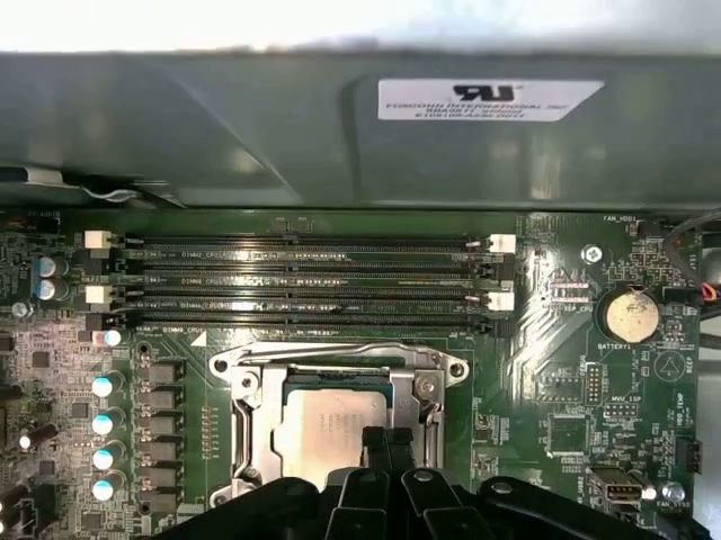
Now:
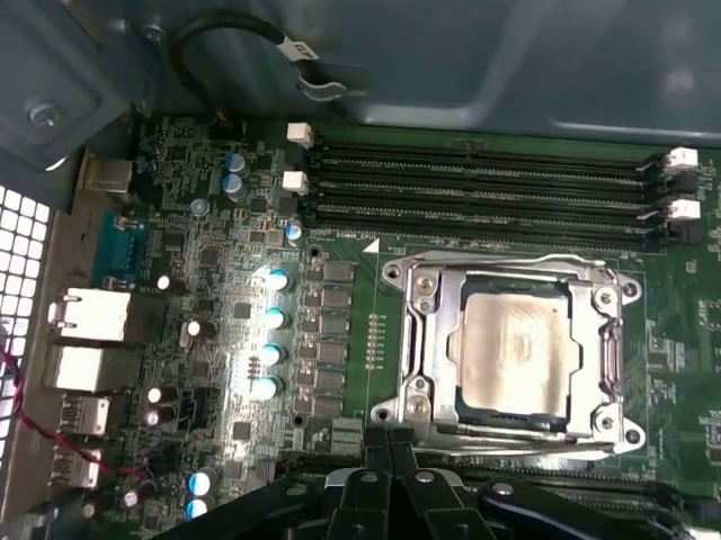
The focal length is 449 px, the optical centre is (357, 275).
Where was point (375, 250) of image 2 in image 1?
[203, 343]
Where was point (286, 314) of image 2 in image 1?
[122, 411]
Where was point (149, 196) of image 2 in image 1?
out of view
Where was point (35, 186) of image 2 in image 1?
out of view
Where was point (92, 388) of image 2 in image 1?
out of view
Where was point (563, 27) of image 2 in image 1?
[309, 169]
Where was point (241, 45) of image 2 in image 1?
out of view
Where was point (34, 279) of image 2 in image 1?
out of view
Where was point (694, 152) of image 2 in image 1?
[511, 239]
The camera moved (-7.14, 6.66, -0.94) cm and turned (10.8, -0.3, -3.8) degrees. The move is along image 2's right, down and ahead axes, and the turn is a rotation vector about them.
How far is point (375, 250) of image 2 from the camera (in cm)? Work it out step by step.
Same point in image 1: (203, 343)
Lens distortion: small
With the camera's turn undone = (203, 343) rotated by (-10.8, 0.3, 3.8) degrees = (191, 422)
Disparity in x = 191 − 375 = -184 px
Pixels from centre = 191 − 357 = -166 px
Depth = (focal length × move right − pixels from centre × move ahead) / disparity = (449 × (-7.14) − (-166) × (-0.94)) / (-184) = (-3205.86 − 156.04) / (-184) = -3361.9 / (-184) = 18.3 cm
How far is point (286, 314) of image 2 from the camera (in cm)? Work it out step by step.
Same point in image 1: (122, 411)
Lens distortion: small
With the camera's turn undone = (122, 411) rotated by (-10.8, 0.3, 3.8) degrees = (95, 492)
Disparity in x = 95 − 286 = -191 px
Pixels from centre = 95 − 357 = -262 px
Depth = (focal length × move right − pixels from centre × move ahead) / disparity = (449 × (-7.14) − (-262) × (-0.94)) / (-191) = (-3205.86 − 246.28) / (-191) = -3452.14 / (-191) = 18.1 cm
